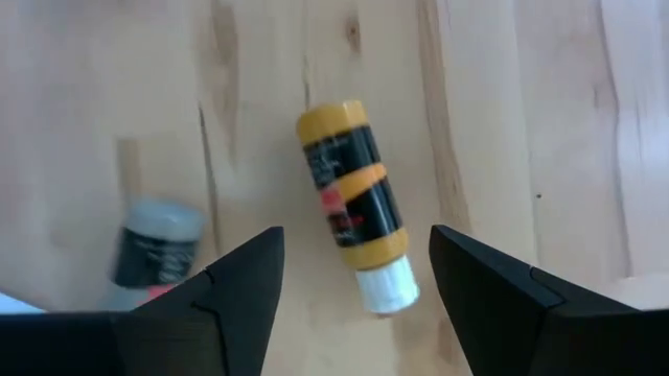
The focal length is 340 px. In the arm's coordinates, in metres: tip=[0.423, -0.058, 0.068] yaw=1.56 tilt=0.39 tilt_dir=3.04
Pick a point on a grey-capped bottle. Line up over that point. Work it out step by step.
Grey-capped bottle: pixel (155, 244)
Spot straight below the gripper: (353, 228)
Gap right in the image ≈ -0.084 m
Gap up in the image ≈ -0.007 m
Image right, in the arm's axes = (cos(yaw), sin(yaw)) = (cos(1.56), sin(1.56)) = (0.011, 1.000)
Image up, in the arm's axes = (-sin(yaw), cos(yaw)) = (-1.000, 0.011)
Move = gap right × image right + gap up × image up = -0.084 × (0.011, 1.000) + (-0.007) × (-1.000, 0.011) = (0.006, -0.084) m
Target = tip + move = (0.423, -0.058) + (0.006, -0.084) = (0.429, -0.142) m
Distance to move = √(0.006² + (-0.084)²) = 0.084 m
Lined up before moving (within 0.02 m)? 0.084 ≥ 0.02, so no
